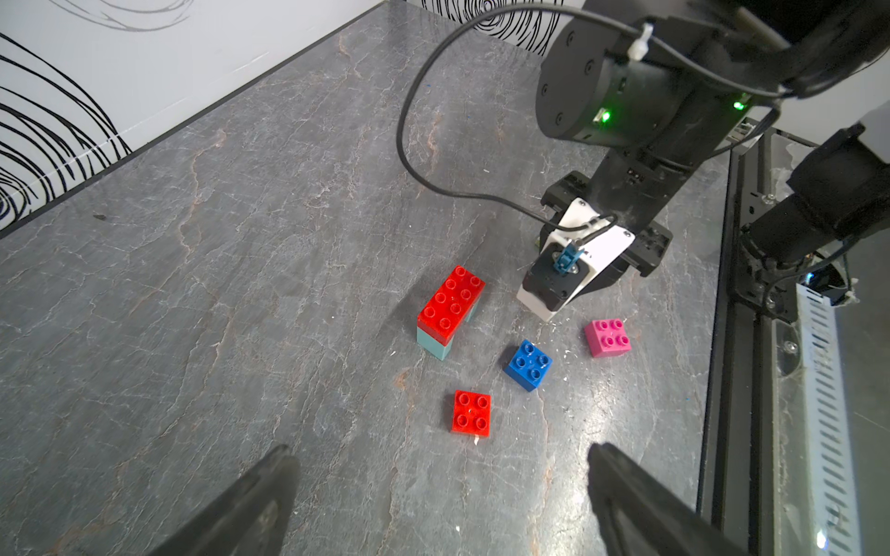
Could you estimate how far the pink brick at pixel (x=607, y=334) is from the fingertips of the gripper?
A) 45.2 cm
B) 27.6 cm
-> B
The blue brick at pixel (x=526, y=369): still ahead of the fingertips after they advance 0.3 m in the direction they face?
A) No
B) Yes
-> A
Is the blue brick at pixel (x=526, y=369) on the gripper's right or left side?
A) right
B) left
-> A
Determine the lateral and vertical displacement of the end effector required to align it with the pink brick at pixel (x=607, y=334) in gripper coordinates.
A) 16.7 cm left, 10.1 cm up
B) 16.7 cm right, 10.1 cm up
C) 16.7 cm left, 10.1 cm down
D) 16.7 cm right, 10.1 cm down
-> D
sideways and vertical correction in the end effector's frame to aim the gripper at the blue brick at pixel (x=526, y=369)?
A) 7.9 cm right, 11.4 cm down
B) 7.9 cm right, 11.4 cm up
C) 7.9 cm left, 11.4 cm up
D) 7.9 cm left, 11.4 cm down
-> A
